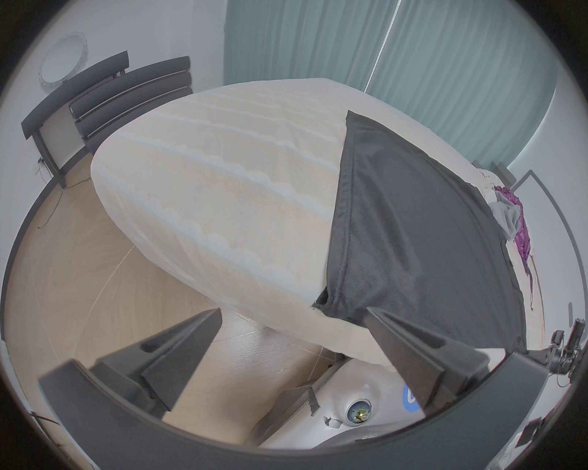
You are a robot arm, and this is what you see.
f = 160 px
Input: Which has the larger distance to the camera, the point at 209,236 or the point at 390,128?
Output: the point at 390,128
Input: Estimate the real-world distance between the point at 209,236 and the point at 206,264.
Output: 1.0 in
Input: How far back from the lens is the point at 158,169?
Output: 5.6 in
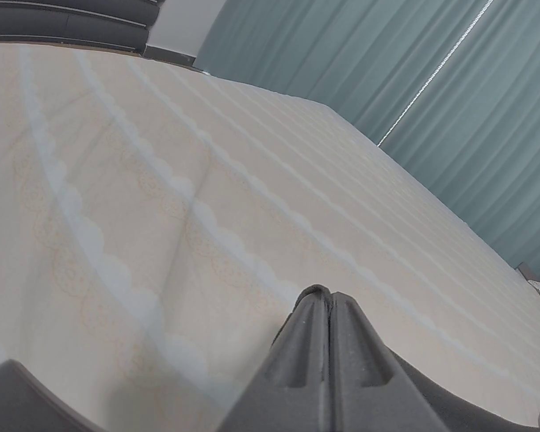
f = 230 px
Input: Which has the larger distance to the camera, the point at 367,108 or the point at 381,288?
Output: the point at 367,108
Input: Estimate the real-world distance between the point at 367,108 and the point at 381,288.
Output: 49.9 in
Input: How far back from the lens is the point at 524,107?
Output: 26.1 in
